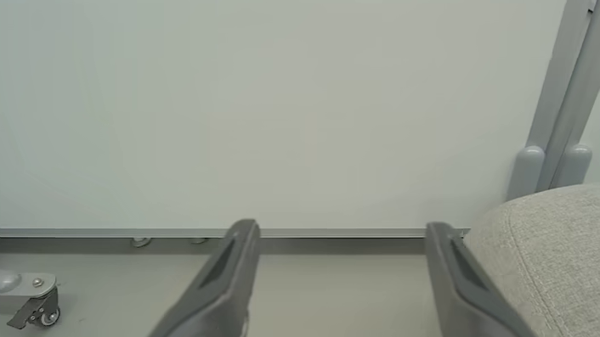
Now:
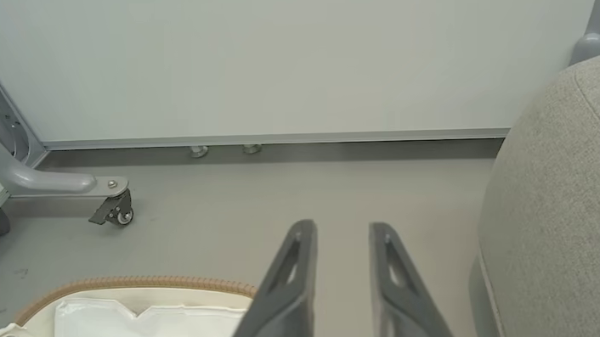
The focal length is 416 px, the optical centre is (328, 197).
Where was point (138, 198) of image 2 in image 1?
[67, 294]
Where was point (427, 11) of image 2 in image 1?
[374, 120]
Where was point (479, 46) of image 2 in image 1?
[426, 153]
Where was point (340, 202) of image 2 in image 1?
[287, 302]
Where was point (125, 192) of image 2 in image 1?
[51, 291]
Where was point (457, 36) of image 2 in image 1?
[404, 143]
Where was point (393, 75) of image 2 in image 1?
[341, 176]
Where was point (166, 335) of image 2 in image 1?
out of view
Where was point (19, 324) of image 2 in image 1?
out of view
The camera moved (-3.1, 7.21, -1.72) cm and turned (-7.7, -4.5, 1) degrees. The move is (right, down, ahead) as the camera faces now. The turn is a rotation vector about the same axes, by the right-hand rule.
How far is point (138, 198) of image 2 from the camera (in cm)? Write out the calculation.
Same point in image 1: (67, 294)
Lens distortion: small
Corrected for the turn = (67, 294) rotated by (7.7, 4.5, -1) degrees = (117, 238)
Shift in y = 238 - 198 = 40 px
Pixels from centre = 238 - 197 = 41 px
Depth = (focal length * move down - pixels from centre * move ahead) / shift = (416 * 7.21 - 41 * (-1.72)) / 40 = (2999.36 - (-70.52)) / 40 = 3069.88 / 40 = 76.7 cm
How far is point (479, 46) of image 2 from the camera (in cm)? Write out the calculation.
Same point in image 1: (426, 153)
Lens distortion: small
Corrected for the turn = (426, 153) rotated by (7.7, 4.5, -1) degrees = (463, 92)
Shift in y = 92 - 46 = 46 px
Pixels from centre = 92 - 197 = -105 px
Depth = (focal length * move down - pixels from centre * move ahead) / shift = (416 * 7.21 - (-105) * (-1.72)) / 46 = (2999.36 - 180.6) / 46 = 2818.76 / 46 = 61.3 cm
